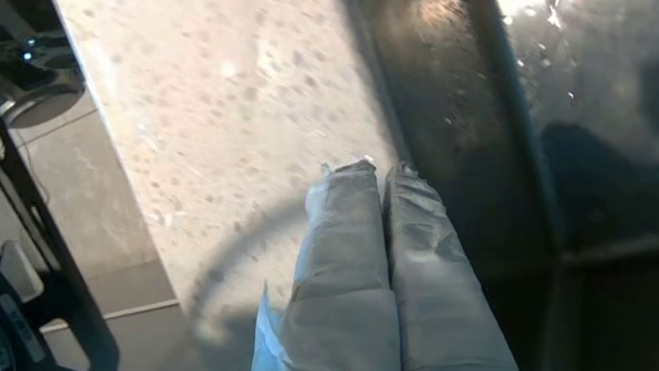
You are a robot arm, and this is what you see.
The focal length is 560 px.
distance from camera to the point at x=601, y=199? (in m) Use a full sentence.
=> In camera coordinates, the point at x=601, y=199 has a depth of 0.349 m.
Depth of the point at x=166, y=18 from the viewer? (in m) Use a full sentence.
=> The point at x=166, y=18 is at a depth of 0.180 m.
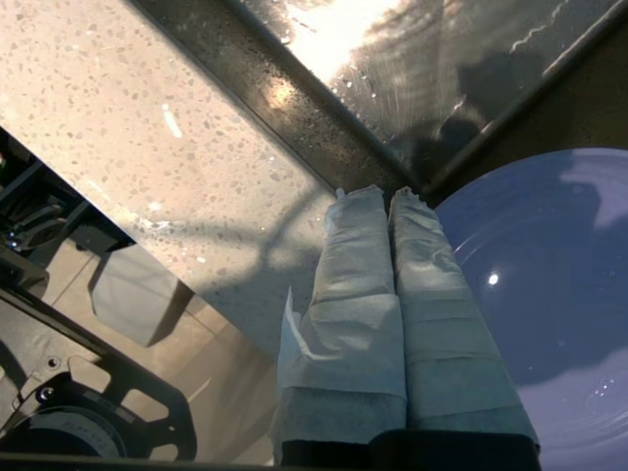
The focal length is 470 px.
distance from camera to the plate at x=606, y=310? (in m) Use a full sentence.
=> In camera coordinates, the plate at x=606, y=310 has a depth of 0.239 m.
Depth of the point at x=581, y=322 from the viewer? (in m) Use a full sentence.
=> The point at x=581, y=322 is at a depth of 0.243 m.
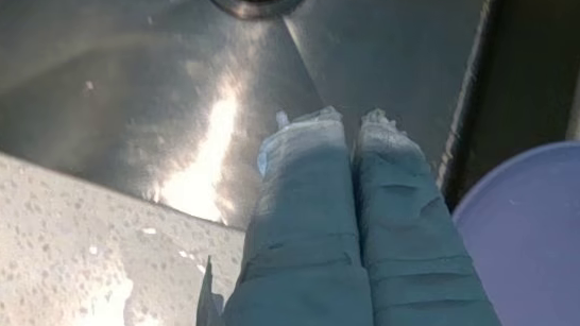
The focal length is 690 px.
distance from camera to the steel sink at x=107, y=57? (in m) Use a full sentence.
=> In camera coordinates, the steel sink at x=107, y=57 has a depth of 0.643 m.
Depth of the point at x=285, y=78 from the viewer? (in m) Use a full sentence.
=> The point at x=285, y=78 is at a depth of 0.655 m.
